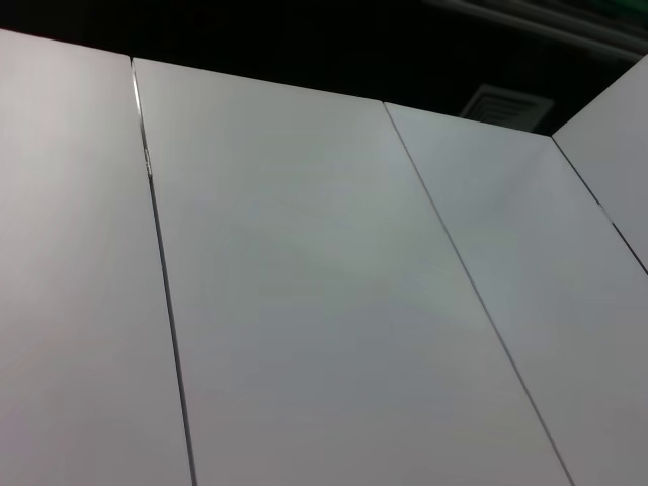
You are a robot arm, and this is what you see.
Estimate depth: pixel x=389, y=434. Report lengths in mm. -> 534 millimetres
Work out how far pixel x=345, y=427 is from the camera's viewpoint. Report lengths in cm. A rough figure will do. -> 52 centimetres
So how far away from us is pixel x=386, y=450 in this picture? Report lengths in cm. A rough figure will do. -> 52 centimetres
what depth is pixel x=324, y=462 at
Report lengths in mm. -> 491 millimetres
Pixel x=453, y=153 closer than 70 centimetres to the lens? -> no
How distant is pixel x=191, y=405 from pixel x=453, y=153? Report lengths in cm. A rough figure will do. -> 58 centimetres
